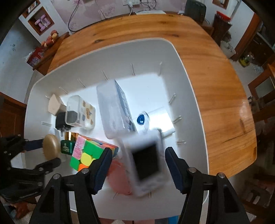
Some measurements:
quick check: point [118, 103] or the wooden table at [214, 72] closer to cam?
Point [118, 103] sits closer.
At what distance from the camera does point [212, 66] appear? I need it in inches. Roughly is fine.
8 inches.
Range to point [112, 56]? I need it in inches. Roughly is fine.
Point [112, 56] sits about 6 inches away.
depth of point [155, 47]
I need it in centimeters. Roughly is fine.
The camera is 14 centimeters from point [155, 47].
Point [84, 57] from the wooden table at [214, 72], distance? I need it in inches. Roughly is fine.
It's about 11 inches.
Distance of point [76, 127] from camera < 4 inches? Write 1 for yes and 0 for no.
0
